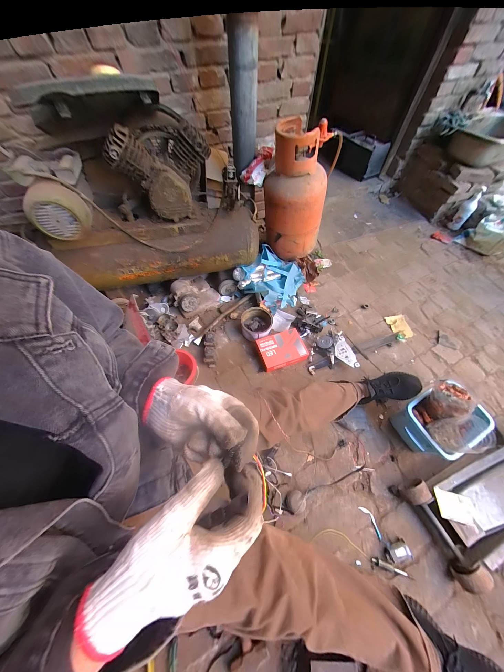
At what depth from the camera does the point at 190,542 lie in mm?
174

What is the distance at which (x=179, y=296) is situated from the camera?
107.8 cm

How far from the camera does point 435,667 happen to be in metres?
0.46

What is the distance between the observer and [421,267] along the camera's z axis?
135.1 cm

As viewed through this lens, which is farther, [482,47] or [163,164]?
[482,47]

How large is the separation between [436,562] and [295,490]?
443 millimetres

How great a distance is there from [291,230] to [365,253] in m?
0.64

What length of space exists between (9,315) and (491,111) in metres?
2.88

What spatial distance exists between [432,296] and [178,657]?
1758 mm

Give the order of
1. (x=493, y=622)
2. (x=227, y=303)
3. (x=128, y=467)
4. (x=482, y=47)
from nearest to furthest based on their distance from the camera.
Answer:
(x=128, y=467) → (x=493, y=622) → (x=227, y=303) → (x=482, y=47)

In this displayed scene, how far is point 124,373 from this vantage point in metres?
0.29

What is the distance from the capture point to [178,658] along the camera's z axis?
0.57 metres

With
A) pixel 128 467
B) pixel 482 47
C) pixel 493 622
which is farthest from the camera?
pixel 482 47

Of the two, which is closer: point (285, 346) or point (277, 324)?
point (285, 346)

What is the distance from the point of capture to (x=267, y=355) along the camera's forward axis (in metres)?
0.98

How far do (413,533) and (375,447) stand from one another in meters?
0.25

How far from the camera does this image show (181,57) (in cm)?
71.5

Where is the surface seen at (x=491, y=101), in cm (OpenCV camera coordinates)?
(170.7, -167.5, 154.1)

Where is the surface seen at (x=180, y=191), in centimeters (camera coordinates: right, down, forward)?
(-25.9, -52.0, 77.8)

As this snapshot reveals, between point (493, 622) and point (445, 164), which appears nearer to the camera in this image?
point (493, 622)

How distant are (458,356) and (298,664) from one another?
48.88 inches

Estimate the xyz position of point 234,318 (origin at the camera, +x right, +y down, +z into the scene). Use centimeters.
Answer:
(-9.2, -9.4, 114.5)

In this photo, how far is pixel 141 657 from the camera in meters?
0.21
